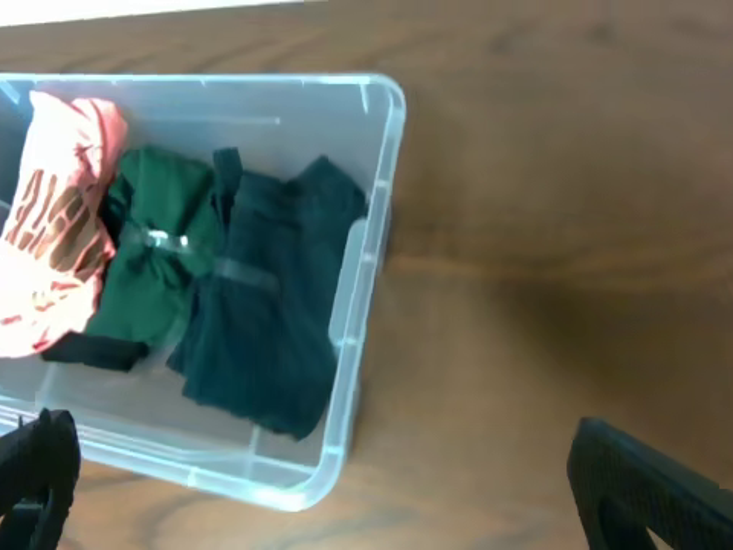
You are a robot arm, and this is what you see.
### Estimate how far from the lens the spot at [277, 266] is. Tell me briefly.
Approximately 36.7 cm.

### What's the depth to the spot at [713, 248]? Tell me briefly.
Depth: 39.9 cm.

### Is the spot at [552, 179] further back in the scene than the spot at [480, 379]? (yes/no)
Yes.

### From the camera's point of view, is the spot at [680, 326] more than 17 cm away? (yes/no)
Yes.

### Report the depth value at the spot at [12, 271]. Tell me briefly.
Roughly 34.2 cm from the viewpoint.

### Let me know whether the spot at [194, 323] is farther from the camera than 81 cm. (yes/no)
No.

